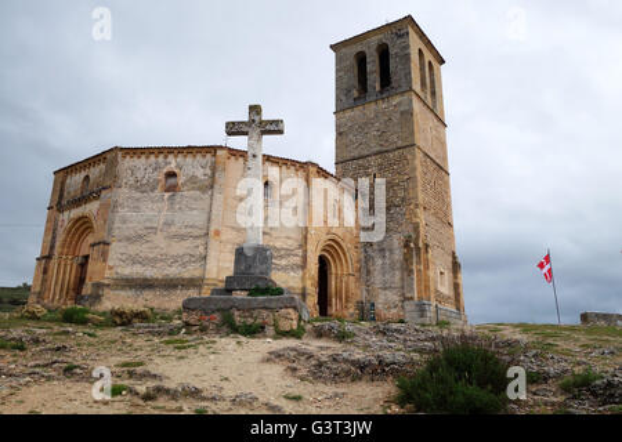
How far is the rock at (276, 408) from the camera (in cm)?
508.6
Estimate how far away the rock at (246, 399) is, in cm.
530.1
